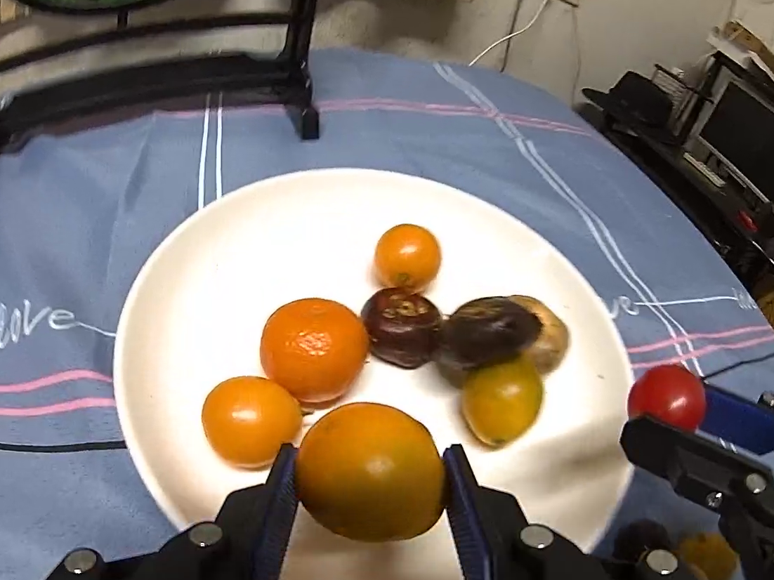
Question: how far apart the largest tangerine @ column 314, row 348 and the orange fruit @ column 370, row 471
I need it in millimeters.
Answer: 79

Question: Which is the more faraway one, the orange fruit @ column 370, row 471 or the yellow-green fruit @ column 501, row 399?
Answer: yellow-green fruit

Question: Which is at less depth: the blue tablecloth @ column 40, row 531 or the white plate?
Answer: blue tablecloth

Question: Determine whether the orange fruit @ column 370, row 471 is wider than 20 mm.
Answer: Yes.

